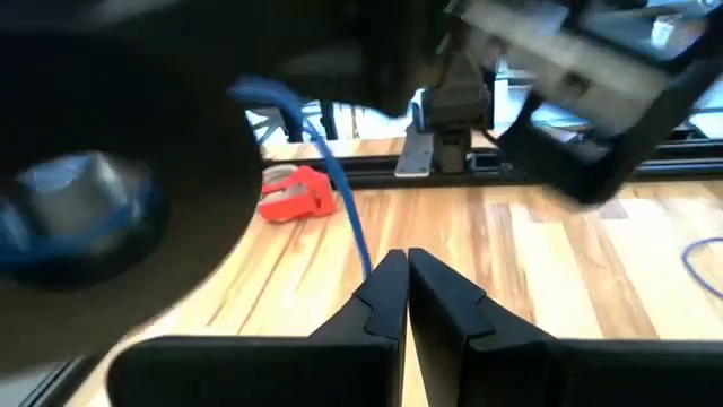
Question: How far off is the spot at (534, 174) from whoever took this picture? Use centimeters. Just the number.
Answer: 9.8

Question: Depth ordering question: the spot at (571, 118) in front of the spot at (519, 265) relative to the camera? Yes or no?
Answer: Yes

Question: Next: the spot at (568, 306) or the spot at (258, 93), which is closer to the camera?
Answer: spot at (258, 93)

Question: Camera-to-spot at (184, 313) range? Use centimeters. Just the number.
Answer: 42.1

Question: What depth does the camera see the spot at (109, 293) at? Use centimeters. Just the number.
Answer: 6.9

